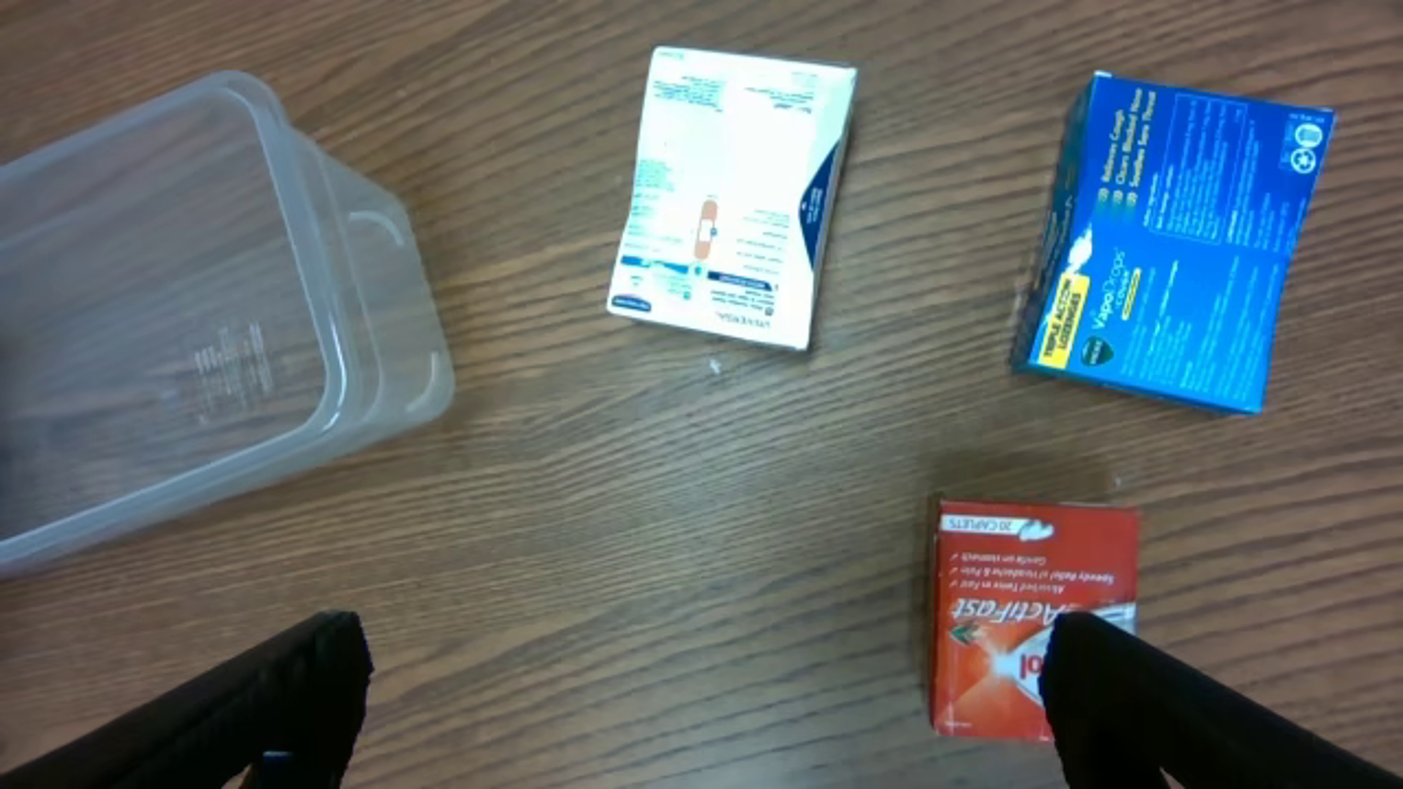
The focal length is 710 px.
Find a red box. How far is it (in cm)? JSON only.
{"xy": [1031, 559], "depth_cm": 26.1}
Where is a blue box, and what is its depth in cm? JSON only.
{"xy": [1191, 163], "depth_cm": 25.6}
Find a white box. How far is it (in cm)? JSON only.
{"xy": [742, 134], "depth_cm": 27.6}
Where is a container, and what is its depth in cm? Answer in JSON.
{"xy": [226, 349], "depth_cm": 35.2}
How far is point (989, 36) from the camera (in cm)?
30.0
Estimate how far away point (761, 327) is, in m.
0.275
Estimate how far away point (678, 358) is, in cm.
31.6
